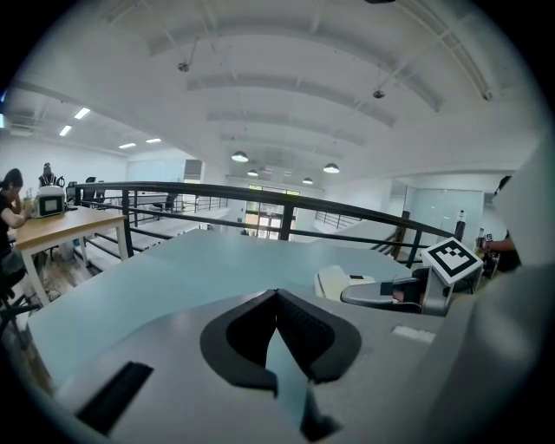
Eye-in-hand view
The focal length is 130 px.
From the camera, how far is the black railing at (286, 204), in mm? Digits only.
829
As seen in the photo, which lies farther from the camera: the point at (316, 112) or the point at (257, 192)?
point at (316, 112)
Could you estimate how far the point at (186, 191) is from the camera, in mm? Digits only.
792
